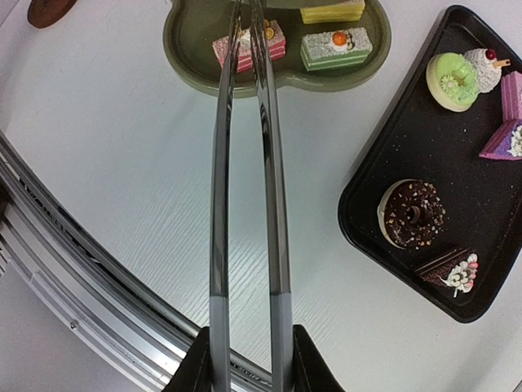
Is a rightward sweep from the image centre the one that risks meeting the black tray located at x=426, y=142?
[A] no [B] yes
Answer: B
Would nudging the camera rightward bring the black tray located at x=426, y=142 closer to the middle of the view?
[A] no [B] yes
Answer: B
To move the green cake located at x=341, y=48 away from the middle of the image, do I slide it left or right?
[A] right [B] left
Answer: A
Suppose a toy car drives from the green cake straight to the photo's right side. Does it have to cross the middle of the photo?
[A] yes [B] no
Answer: B
